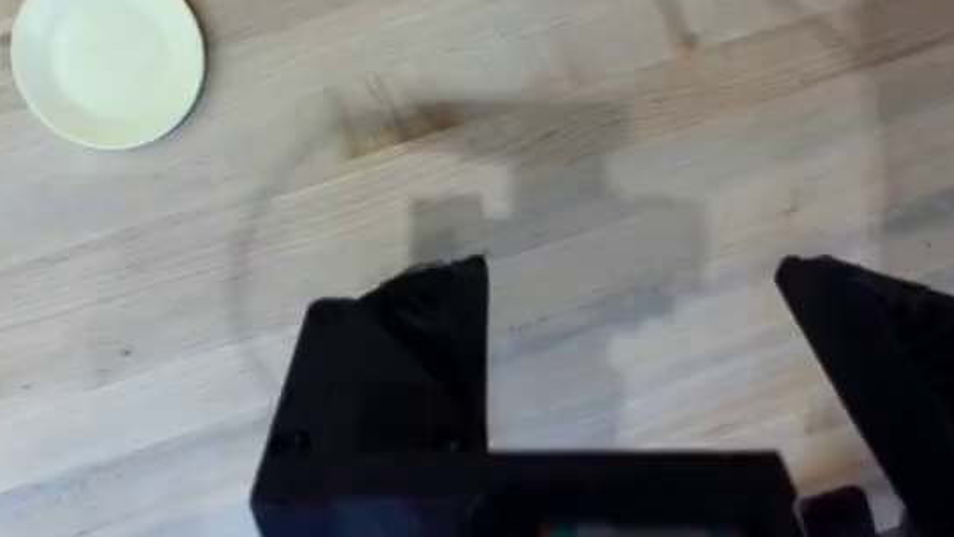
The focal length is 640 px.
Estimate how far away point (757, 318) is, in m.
0.434
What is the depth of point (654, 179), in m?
0.423
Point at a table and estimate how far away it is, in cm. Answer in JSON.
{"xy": [636, 60], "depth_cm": 41.7}
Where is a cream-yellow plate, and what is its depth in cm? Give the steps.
Position in the image: (108, 52)
Endpoints: (9, 54), (205, 54)
Apparent size = 205 − 9 = 196 px
True size ≈ 12.0 cm
Depth = focal length × true size / apparent size = 640 × 12.0 / 196 = 39.2 cm
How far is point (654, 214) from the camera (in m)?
0.425
